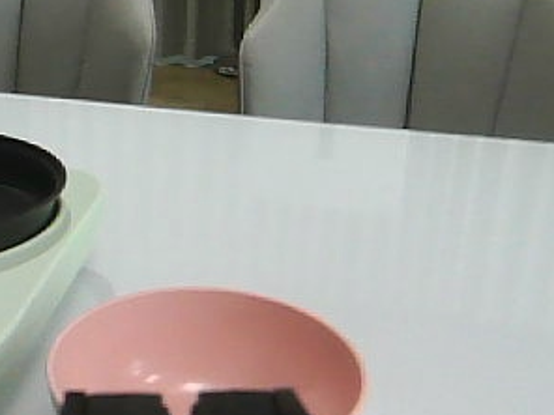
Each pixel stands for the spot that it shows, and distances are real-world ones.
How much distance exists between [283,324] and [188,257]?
7.35 inches

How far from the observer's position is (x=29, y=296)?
1.378 ft

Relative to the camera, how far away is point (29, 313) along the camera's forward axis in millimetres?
415

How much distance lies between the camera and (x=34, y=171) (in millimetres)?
544

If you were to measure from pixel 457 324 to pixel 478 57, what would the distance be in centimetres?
82.2

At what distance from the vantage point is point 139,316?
1.397 ft

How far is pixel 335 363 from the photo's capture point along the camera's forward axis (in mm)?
404

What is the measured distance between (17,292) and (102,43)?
921mm

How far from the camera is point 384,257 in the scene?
2.061 feet

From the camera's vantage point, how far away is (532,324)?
0.557m

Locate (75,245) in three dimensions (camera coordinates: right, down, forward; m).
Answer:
(-0.110, 0.021, 0.493)

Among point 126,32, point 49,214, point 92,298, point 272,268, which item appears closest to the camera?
point 49,214

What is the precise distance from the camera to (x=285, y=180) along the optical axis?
0.751 m

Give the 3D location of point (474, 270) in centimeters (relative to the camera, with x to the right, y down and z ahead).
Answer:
(12.8, 4.1, 61.9)

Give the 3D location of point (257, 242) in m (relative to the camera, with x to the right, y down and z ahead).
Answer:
(-0.014, 0.024, 0.636)

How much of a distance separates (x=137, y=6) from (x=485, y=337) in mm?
863

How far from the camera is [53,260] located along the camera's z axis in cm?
45.5

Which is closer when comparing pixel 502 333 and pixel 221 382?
pixel 221 382

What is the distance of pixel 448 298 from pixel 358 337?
8.1 cm

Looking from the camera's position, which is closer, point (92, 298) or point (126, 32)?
point (92, 298)

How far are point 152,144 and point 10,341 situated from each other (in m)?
0.436

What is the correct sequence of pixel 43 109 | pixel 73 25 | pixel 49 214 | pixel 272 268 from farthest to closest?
pixel 73 25 > pixel 43 109 > pixel 272 268 > pixel 49 214

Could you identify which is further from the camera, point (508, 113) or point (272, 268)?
point (508, 113)
